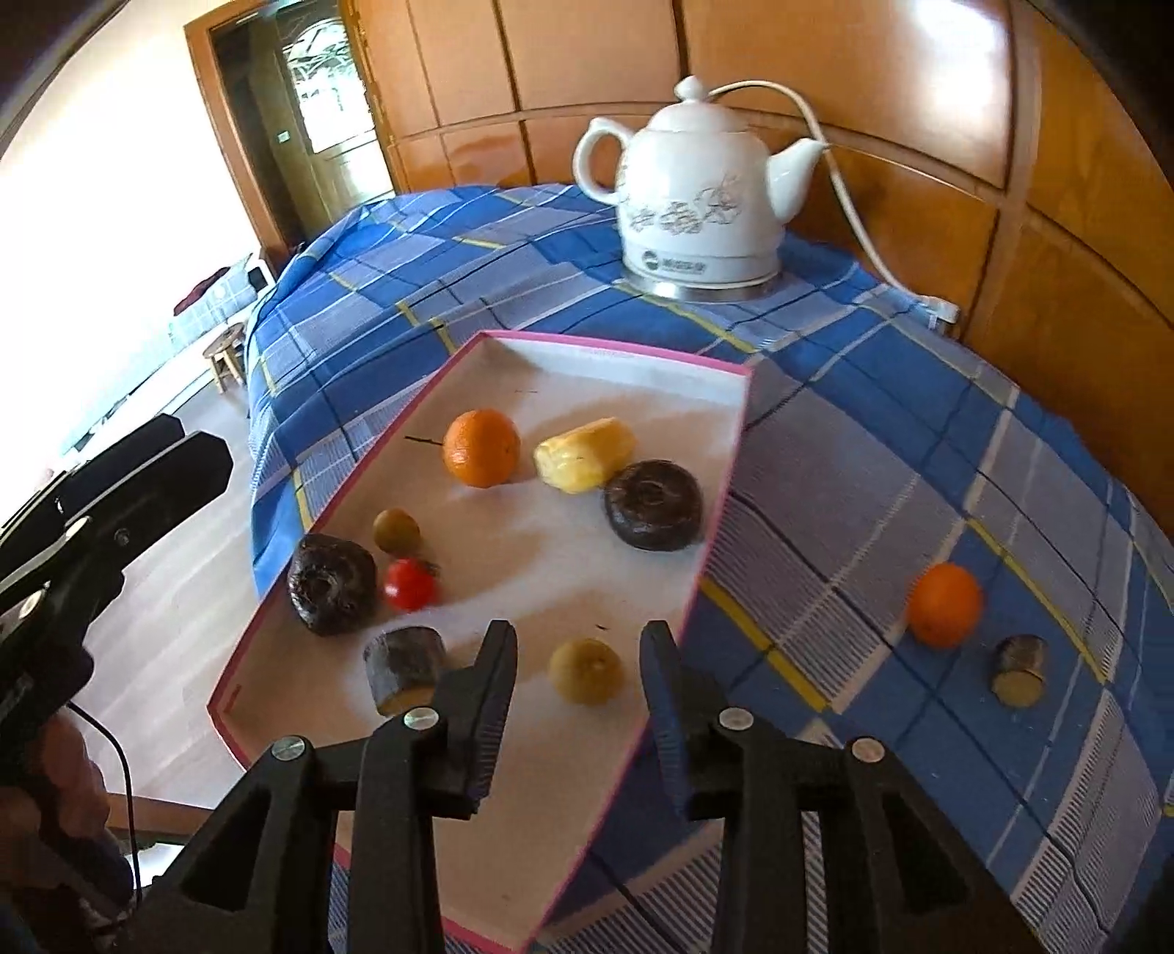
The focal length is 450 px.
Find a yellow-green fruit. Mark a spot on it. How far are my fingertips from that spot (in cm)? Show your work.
Where the fingertips would meet: pixel (580, 636), depth ~ 12.9 cm
Yellow-green fruit: pixel (588, 668), depth ~ 15.9 cm
Ahead = object depth - fingertip depth = 15.9 - 12.9 = 3.0 cm
Right of the fingertips ~ 0.3 cm
Down from the fingertips ~ 2.1 cm
Distance = sqrt(ahead**2 + right**2 + down**2) = sqrt(3.0**2 + 0.3**2 + 2.1**2) = 3.7 cm
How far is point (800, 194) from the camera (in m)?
0.262
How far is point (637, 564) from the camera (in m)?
0.206
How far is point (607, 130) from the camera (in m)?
0.300
